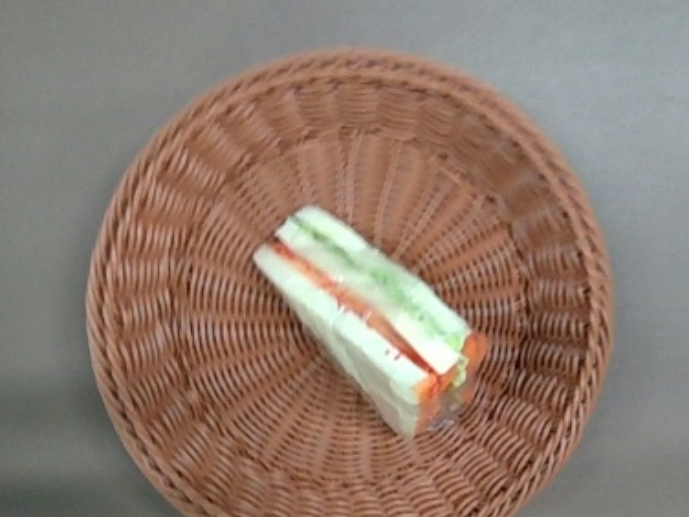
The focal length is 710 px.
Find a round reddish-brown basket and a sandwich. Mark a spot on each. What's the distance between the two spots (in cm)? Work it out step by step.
Round reddish-brown basket: pixel (182, 415), depth: about 43.1 cm
Sandwich: pixel (376, 319), depth: about 34.5 cm
Offset in the image plane: about 12.8 cm
Depth offset = 43.1 - 34.5 = 8.6 cm
Distance = sqrt(offset in the image plane^2 + depth offset^2) = sqrt(12.8^2 + 8.6^2) = 15.4 cm
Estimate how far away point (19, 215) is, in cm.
43.3
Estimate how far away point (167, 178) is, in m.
0.39
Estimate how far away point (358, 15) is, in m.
0.42
